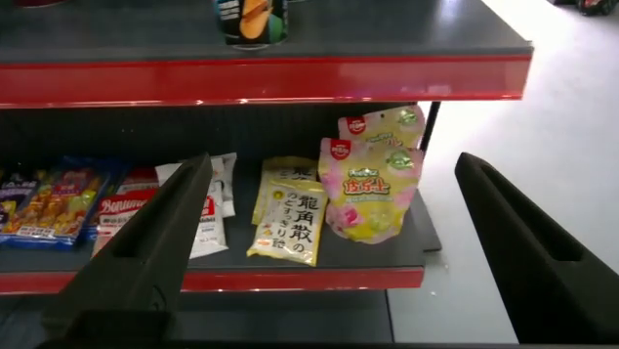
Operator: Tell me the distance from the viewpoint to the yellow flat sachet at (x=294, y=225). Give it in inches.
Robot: 25.2in
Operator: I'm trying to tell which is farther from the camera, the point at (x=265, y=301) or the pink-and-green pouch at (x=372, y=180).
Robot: The point at (x=265, y=301)
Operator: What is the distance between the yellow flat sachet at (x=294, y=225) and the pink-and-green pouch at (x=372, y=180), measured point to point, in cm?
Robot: 18.5cm
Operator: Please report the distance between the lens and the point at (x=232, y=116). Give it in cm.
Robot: 72.5cm
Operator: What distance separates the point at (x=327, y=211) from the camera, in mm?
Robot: 651mm
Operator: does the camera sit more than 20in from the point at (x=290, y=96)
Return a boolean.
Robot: False
